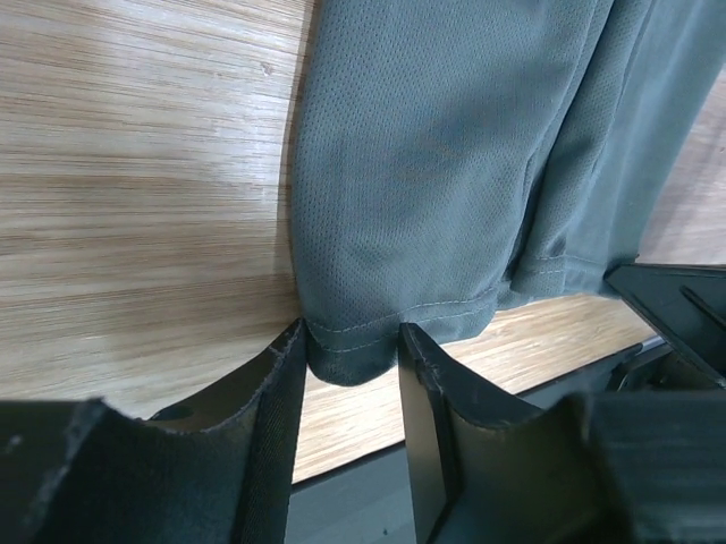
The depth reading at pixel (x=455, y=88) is 13.6 cm.
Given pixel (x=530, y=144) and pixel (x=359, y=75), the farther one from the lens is pixel (x=530, y=144).
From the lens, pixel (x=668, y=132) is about 22.7 cm away.
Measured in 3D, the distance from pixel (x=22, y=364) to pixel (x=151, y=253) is 3.9 cm.
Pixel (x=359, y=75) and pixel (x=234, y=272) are 6.4 cm apart.
